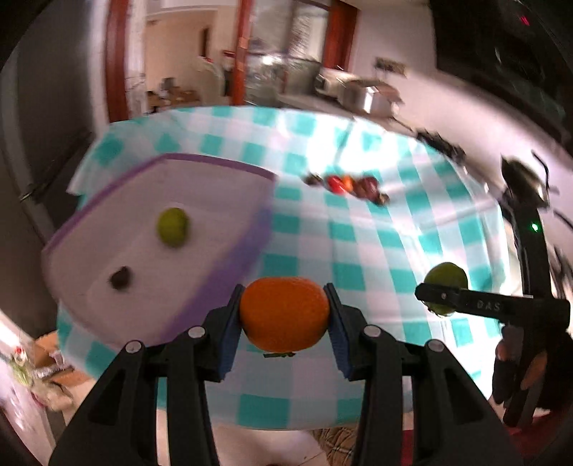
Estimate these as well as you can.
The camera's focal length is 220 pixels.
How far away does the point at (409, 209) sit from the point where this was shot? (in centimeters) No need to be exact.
Approximately 47 cm.
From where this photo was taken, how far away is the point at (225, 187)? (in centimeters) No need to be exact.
Looks like 37 cm.
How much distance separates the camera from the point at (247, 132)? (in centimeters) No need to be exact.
It's roughly 52 cm from the lens.
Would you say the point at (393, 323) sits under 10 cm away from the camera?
nope
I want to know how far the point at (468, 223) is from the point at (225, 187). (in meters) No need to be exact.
Straight line: 0.51 m.
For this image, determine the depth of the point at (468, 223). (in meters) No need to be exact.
0.36 m, roughly.
